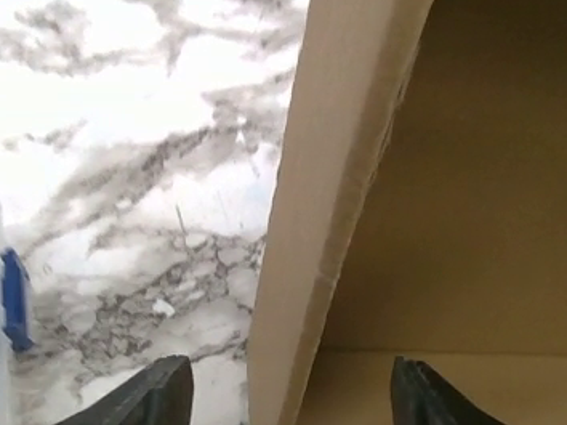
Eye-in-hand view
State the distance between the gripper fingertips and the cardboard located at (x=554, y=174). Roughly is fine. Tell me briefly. Distance from the claw tips to the cardboard located at (x=554, y=174) is estimated at 92 millimetres.
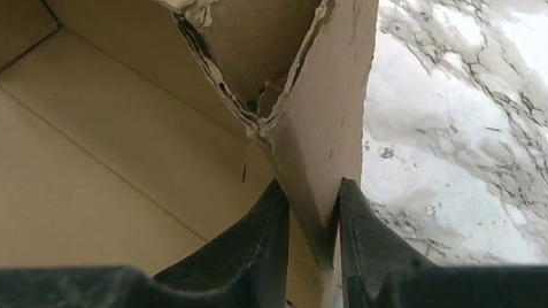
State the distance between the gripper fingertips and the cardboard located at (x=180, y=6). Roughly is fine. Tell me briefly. Distance from the claw tips to the cardboard located at (x=180, y=6) is estimated at 90 millimetres.
